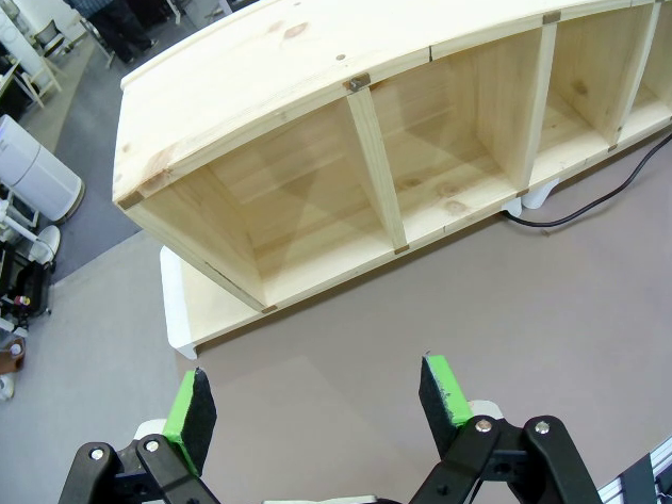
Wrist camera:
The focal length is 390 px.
What is the Euclidean distance between pixel (68, 87) and pixel (67, 45)?
[A] 5.74 metres [B] 1.32 metres [C] 2.75 metres
B
Checking: how far is pixel (68, 87) from my camera right now?
[A] 1.17 metres [B] 6.01 metres [C] 2.02 metres [D] 3.48 metres
D
Which is the more distant of pixel (152, 388) and pixel (262, 233)?
[A] pixel (262, 233) [B] pixel (152, 388)
B
Pixel (262, 233) to pixel (110, 452), how far?
[A] 1.03 metres [B] 0.48 metres
B
Pixel (84, 269): less than 1 metre from camera?
[A] Yes [B] No
B
Let me know how far beyond pixel (110, 452) pixel (162, 223) sits along the viewing direction.
[A] 0.49 metres [B] 1.02 metres [C] 0.23 metres
C
Any idea how far pixel (152, 388) is from pixel (162, 223)?
[A] 1.57 metres [B] 0.99 metres
A
